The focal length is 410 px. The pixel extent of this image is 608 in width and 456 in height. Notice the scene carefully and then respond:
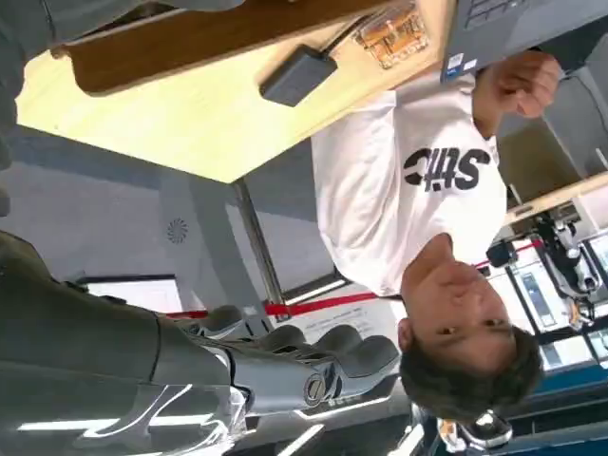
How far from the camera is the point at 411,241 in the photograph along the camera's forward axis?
0.706 metres

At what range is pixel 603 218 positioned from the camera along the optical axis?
7.959ft

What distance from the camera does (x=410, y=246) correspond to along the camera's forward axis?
0.706 metres

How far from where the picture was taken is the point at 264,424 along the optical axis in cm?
793.7
